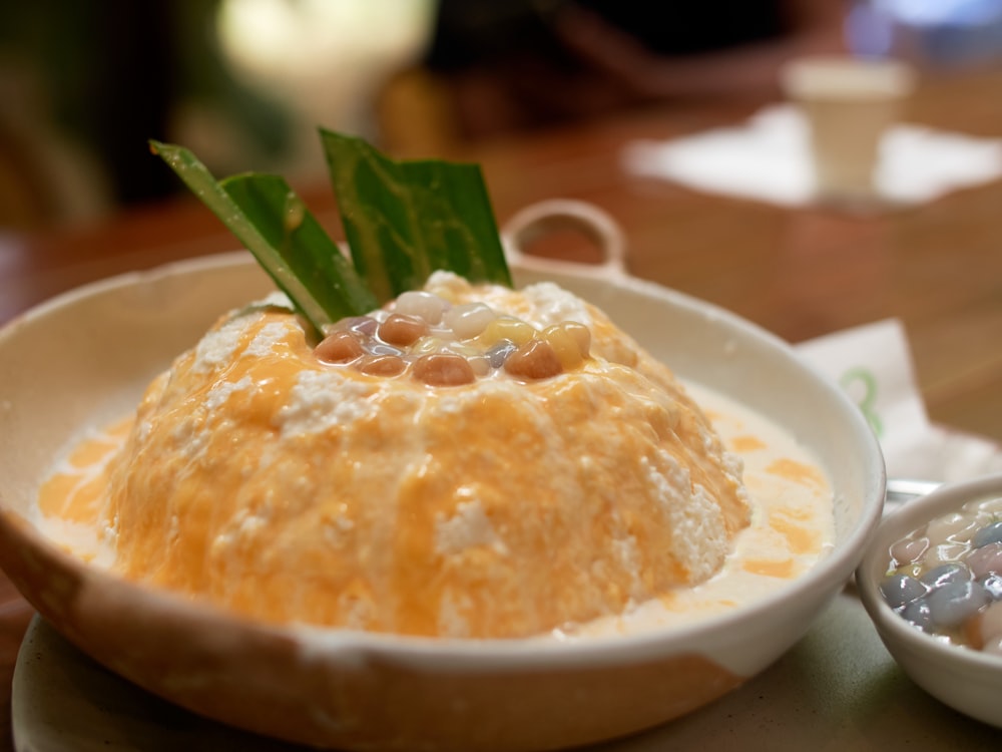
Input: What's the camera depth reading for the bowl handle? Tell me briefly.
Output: Roughly 56.7cm from the viewpoint.
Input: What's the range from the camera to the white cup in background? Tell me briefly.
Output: Somewhere near 80.0cm.
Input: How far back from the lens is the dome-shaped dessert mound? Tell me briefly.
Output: 37.2cm from the camera.
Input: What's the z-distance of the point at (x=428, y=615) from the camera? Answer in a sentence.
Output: It's roughly 36.4cm from the lens.
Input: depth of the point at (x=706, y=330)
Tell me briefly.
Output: Roughly 51.4cm.
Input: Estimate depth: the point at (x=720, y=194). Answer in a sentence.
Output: The point at (x=720, y=194) sits about 81.1cm away.
